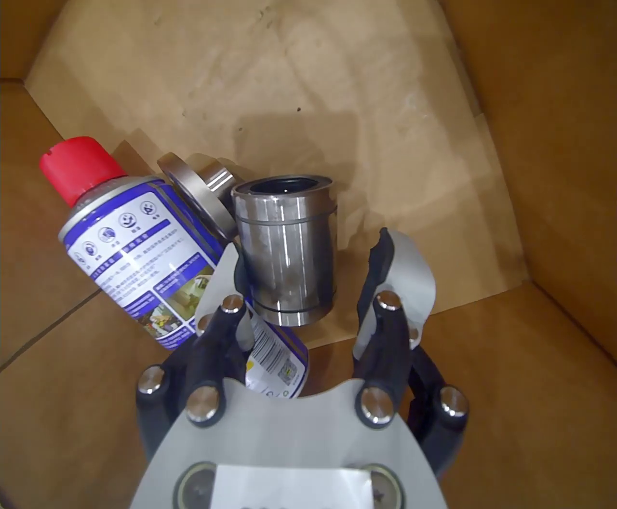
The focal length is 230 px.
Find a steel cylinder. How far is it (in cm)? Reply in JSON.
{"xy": [284, 250], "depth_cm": 9.6}
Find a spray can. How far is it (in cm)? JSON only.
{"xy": [139, 250], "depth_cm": 10.6}
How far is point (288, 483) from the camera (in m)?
0.044
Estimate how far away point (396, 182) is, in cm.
12.7
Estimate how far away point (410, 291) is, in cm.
8.8
